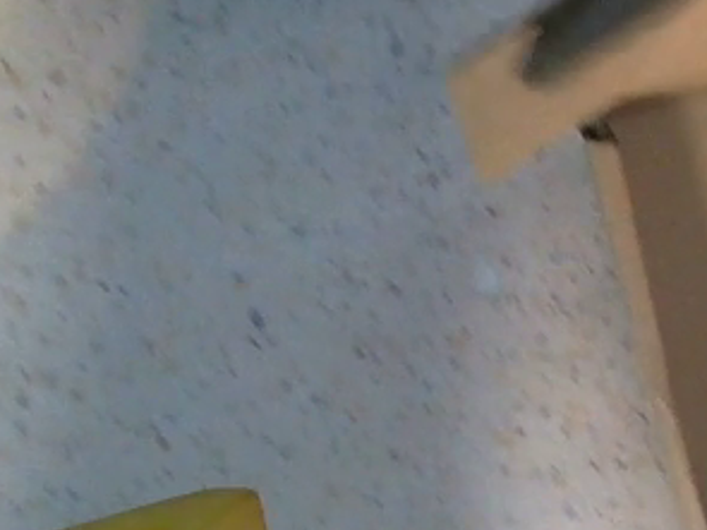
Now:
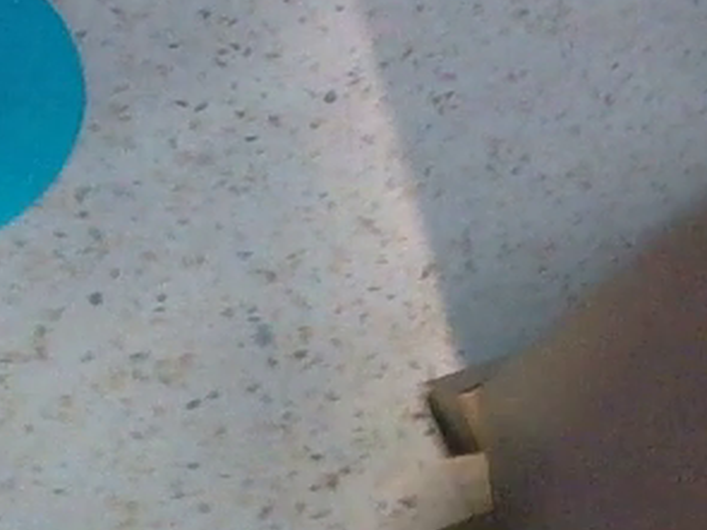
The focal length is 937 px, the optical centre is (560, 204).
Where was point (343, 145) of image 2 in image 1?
out of view
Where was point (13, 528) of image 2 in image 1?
[181, 158]
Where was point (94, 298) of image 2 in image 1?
out of view
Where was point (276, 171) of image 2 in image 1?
out of view
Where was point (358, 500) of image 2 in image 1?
[452, 199]
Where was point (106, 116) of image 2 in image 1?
out of view
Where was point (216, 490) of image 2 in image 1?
[339, 164]
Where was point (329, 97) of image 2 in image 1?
out of view
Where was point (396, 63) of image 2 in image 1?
out of view
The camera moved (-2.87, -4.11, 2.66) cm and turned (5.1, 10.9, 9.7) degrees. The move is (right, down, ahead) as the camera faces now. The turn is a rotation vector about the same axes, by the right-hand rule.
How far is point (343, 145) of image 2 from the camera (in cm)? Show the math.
In image 1: out of view, so can't triangulate
Estimated depth: about 24.1 cm
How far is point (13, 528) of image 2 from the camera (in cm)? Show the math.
In image 1: (181, 158)
Lens distortion: too large to triangulate
Estimated depth: about 20.5 cm
